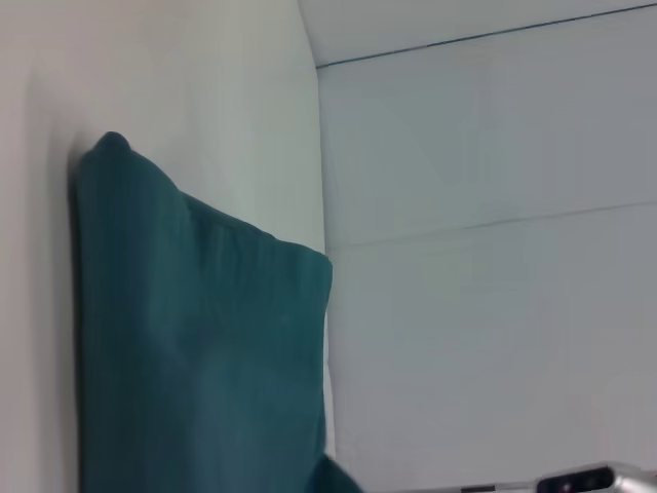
How far off is point column 472, row 86 from point column 584, row 240?
[A] 13.0 inches
[B] 6.6 inches
Answer: A
Estimate how far from the lens point column 576, row 19 is.
[A] 41.7 inches
[B] 25.3 inches
[C] 15.4 inches
Answer: A
I'm checking: point column 408, row 264 further than 70 inches from the camera?
[A] Yes
[B] No
Answer: B
